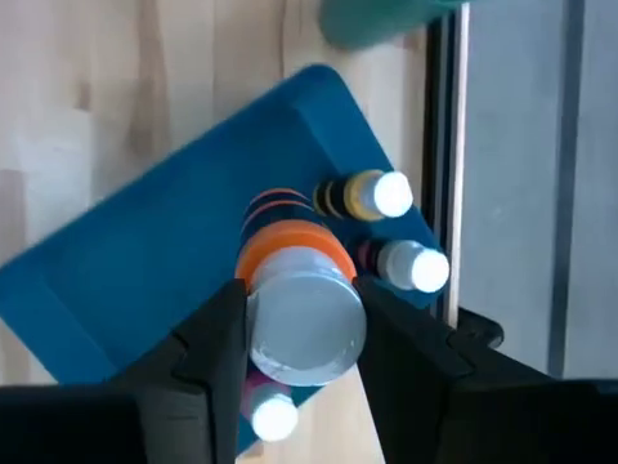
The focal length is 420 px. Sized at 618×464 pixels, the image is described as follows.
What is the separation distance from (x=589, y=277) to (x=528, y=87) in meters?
0.718

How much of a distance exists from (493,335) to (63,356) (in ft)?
1.099

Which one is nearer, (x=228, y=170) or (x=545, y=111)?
(x=228, y=170)

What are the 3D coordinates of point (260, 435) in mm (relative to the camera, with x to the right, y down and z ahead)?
(-28, 117, 240)

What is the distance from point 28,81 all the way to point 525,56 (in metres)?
1.555

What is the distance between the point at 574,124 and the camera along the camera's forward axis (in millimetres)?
1531

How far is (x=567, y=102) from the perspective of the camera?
4.965ft

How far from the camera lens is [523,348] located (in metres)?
1.528

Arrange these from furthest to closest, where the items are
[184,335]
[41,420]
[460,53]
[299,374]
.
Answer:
[460,53], [299,374], [184,335], [41,420]

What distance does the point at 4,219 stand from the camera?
0.892 ft

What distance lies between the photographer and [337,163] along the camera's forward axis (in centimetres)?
34.7

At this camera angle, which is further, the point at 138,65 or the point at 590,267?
the point at 590,267

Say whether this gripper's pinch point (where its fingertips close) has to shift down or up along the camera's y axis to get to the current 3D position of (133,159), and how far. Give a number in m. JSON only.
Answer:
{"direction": "up", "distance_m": 0.071}

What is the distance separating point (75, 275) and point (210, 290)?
0.100 meters

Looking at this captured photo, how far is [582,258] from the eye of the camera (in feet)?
5.204

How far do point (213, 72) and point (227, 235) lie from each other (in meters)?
0.125

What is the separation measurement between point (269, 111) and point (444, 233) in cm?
18.1

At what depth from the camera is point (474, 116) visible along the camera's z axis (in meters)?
1.392

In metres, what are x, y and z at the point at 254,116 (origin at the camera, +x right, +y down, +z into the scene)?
(-0.044, -0.091, 0.327)

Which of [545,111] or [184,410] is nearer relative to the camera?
[184,410]

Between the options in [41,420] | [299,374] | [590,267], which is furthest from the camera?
[590,267]

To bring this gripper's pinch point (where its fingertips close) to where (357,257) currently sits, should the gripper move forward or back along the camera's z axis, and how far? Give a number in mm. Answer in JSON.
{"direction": "forward", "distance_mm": 220}

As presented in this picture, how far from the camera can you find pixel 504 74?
141.7 centimetres

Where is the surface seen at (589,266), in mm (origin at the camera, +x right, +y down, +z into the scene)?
(999, 122, 1598)

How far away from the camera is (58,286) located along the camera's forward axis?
28.7 centimetres

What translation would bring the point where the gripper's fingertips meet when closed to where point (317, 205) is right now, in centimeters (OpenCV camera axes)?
(0.6, -3.8, 22.3)

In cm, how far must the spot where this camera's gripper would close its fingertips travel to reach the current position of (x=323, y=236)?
1.7
